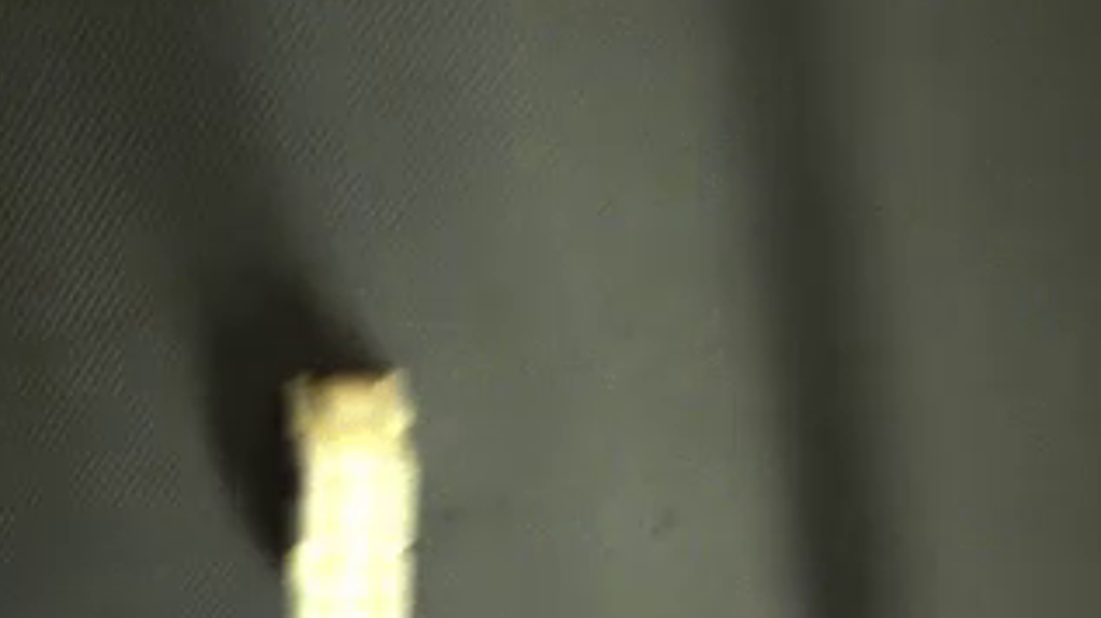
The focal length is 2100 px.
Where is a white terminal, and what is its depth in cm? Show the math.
Location: (356, 525)
Endpoints: (293, 531), (415, 531)
Apparent span = 415 - 293 = 122 px
Actual span ≈ 1.4 cm
Depth = focal length · actual span / apparent span = 2100 · 1.4 / 122 = 24.1 cm
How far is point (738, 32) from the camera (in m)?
0.232
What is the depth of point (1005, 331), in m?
0.247
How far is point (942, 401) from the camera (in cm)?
25.0
